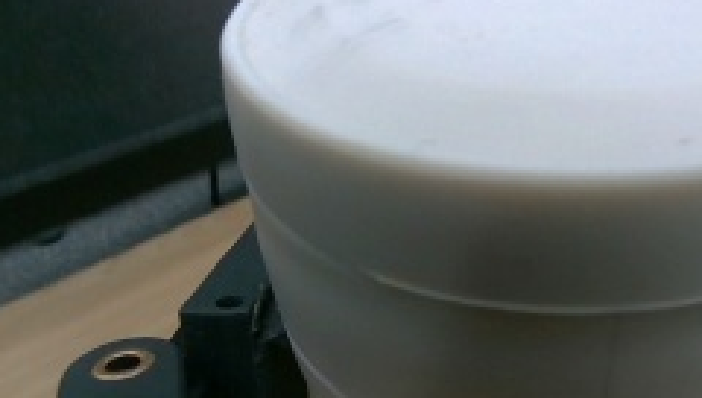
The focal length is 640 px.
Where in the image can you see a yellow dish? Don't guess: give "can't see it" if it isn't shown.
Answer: can't see it
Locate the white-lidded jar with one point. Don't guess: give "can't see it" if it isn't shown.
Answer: (554, 241)
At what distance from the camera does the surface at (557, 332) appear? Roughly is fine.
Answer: It's about 5 cm away.
